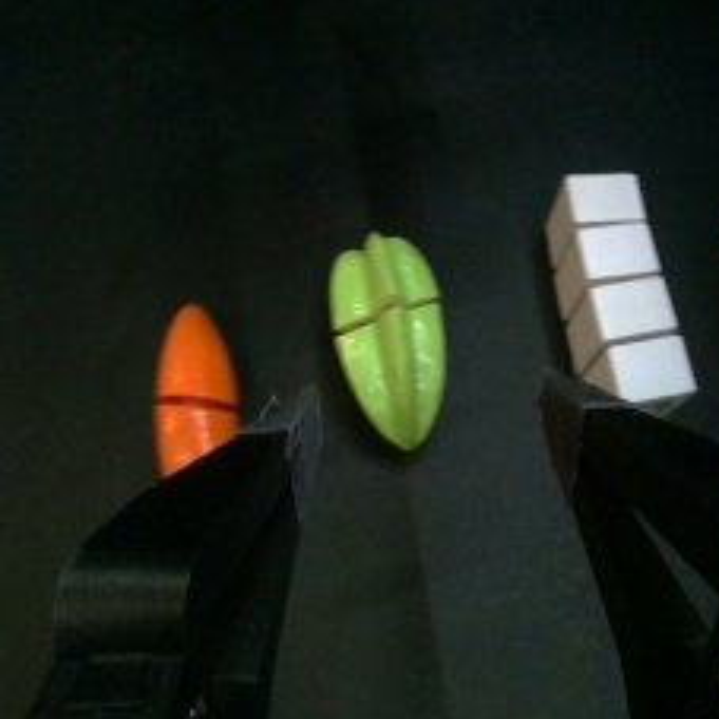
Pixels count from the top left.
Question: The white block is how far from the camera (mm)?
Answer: 228 millimeters

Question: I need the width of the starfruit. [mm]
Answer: 48 millimeters

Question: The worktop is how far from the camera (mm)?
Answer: 315 millimeters

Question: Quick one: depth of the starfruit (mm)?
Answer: 215 millimeters

